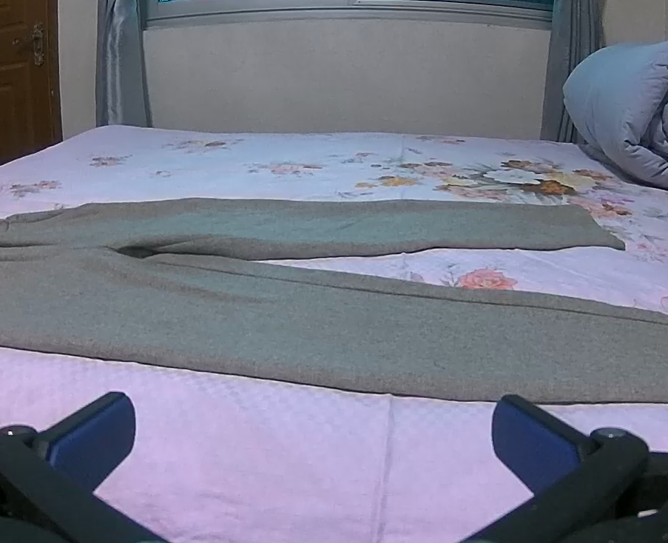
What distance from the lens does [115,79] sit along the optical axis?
5.958 ft

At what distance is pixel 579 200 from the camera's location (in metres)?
0.834

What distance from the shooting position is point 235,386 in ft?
1.166

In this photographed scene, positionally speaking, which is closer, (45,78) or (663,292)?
(663,292)

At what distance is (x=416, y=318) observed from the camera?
1.487 ft

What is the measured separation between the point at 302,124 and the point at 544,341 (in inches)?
66.16

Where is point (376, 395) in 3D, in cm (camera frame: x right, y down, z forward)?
(2.8, 8.1, 35.4)

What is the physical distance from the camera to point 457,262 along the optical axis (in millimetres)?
571

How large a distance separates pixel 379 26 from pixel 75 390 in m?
1.806

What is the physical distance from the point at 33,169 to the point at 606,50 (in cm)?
139.8

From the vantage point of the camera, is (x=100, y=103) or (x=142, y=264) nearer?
(x=142, y=264)

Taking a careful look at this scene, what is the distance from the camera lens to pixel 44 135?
6.689ft

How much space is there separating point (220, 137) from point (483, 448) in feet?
4.286

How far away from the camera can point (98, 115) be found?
188.2 cm

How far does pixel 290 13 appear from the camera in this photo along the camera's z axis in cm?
185.0

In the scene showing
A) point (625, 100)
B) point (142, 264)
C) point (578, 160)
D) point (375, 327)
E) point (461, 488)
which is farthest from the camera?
point (578, 160)

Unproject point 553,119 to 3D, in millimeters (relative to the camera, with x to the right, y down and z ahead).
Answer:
(791, -545, 1829)

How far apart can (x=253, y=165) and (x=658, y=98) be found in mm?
798

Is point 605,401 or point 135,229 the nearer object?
point 605,401

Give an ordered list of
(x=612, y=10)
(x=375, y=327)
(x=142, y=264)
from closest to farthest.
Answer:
(x=375, y=327) → (x=142, y=264) → (x=612, y=10)

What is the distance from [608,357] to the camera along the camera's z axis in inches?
15.24

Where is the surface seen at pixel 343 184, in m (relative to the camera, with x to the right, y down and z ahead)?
(0.016, -0.140, 0.883)

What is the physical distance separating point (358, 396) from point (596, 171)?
38.17 inches
